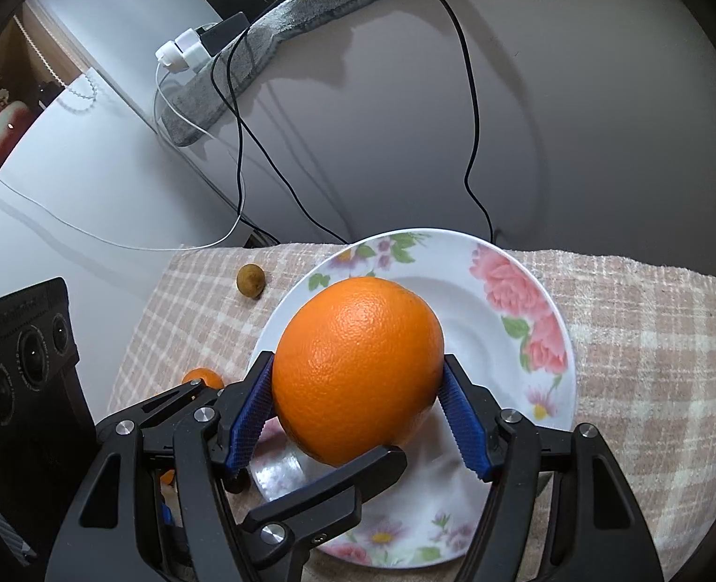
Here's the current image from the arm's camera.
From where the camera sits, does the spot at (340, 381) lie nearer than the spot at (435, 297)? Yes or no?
yes
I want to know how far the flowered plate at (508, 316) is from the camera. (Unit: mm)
125 millimeters
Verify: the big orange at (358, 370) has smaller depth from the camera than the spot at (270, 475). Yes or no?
yes
